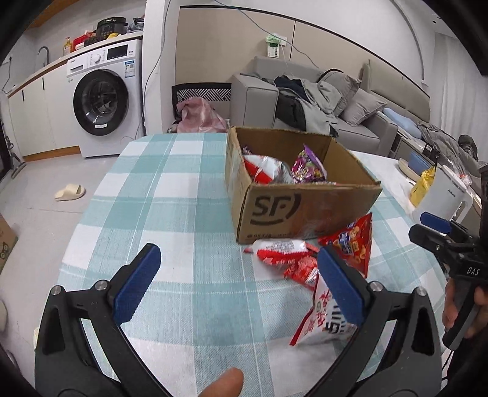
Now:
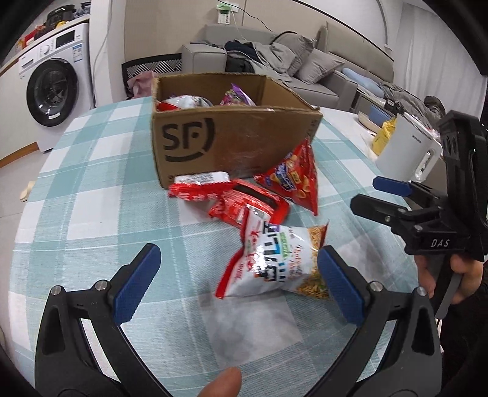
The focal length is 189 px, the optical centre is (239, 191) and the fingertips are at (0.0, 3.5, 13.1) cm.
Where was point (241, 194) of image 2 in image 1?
[312, 260]
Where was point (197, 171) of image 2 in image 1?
[274, 233]
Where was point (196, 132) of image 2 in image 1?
[284, 204]
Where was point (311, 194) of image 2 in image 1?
[365, 260]
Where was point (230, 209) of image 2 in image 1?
[302, 271]
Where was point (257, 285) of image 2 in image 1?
[322, 336]
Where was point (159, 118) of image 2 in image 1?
[255, 190]
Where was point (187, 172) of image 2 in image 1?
[265, 234]
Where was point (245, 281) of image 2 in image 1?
[315, 333]
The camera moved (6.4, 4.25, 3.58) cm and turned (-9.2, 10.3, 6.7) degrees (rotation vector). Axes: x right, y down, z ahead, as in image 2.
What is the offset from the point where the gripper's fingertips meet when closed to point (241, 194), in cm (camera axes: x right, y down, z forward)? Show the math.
Same point in image 1: (312, 260)
Lens distortion: too large to triangulate
Depth ~ 23.1 cm
Right of the camera = (x - centre x) * depth / focal length = (241 - 239) * 23.1 / 189 = 0.2 cm
Down from the camera = (y - centre y) * depth / focal length = (194 - 191) * 23.1 / 189 = 0.4 cm
Offset = (right, down, depth) - fingertips = (0.2, 0.4, 23.1) - (0.0, 3.5, 13.1) = (0.2, -3.1, 10.0) cm
Between the fingers? no
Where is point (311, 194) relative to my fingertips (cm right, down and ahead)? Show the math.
Same point in image 1: (365, 260)
Lens distortion: too large to triangulate
Depth ~ 22.6 cm
Right of the camera ~ 9.2 cm
Down from the camera ~ 0.3 cm
Offset = (right, down, depth) - fingertips = (9.2, 0.3, 22.6) - (0.0, 3.5, 13.1) = (9.2, -3.2, 9.5) cm
Between the fingers? no
